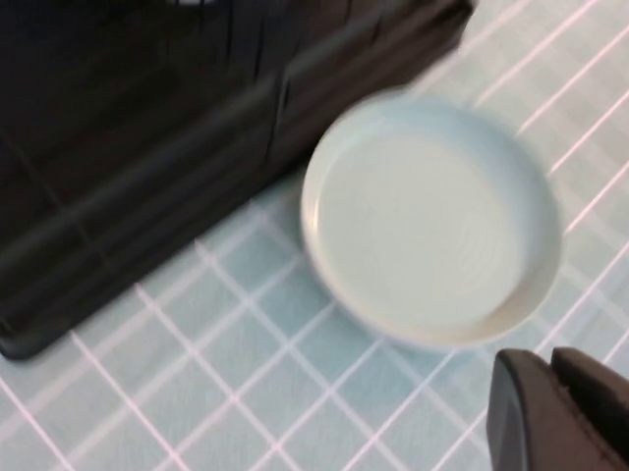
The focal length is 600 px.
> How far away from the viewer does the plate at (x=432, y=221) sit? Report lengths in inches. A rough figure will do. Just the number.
17
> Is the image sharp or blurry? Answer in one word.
Blurry
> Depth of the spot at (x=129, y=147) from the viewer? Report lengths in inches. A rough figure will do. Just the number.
17
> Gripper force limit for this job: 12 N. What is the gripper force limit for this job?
12 N
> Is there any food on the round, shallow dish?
No, the dish is empty.
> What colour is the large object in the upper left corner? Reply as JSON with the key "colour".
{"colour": "black"}
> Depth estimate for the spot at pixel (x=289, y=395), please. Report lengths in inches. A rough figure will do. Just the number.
15
